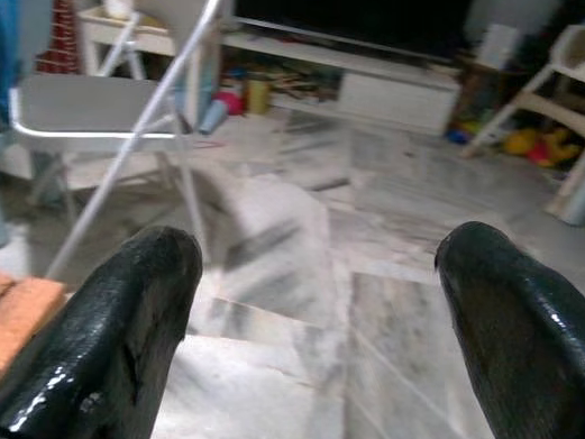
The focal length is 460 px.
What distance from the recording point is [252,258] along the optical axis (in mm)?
1281

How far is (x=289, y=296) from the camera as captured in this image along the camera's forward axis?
1.184 meters

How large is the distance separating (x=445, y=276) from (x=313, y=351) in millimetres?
999

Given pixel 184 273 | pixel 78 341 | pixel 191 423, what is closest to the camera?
pixel 78 341

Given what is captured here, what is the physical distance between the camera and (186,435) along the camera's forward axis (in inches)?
33.13

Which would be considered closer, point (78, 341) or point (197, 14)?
point (78, 341)

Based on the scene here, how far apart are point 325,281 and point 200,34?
713 mm

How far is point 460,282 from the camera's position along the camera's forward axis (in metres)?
0.091

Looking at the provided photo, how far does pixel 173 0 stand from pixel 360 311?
881 mm

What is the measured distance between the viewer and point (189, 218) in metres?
1.382

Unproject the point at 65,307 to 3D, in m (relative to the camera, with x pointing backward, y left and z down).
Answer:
(-0.064, 0.033, 0.013)

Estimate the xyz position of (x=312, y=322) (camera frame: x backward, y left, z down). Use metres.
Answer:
(-1.127, -0.049, 0.258)

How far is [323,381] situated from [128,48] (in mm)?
976

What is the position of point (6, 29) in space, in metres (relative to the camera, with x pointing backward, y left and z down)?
(-0.937, 0.602, -0.399)

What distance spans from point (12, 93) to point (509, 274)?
3.798ft

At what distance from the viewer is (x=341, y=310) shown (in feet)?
3.885

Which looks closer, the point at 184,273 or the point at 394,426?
the point at 184,273

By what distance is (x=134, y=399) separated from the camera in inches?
2.64

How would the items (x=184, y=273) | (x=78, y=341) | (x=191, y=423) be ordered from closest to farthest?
(x=78, y=341) < (x=184, y=273) < (x=191, y=423)

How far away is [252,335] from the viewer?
1059mm

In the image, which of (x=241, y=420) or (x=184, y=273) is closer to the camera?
(x=184, y=273)

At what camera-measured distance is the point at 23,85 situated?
1.026 meters

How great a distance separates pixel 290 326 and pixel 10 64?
86.7cm
